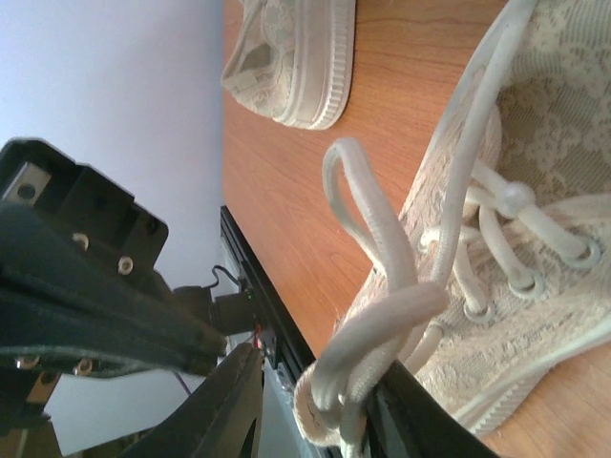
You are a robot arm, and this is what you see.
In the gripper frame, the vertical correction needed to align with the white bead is 36 millimetres up.
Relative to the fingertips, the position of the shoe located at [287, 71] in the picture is higher.
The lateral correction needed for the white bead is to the right.
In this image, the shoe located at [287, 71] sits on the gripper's left.
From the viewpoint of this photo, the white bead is 100 millimetres away.
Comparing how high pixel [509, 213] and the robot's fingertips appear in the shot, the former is higher.
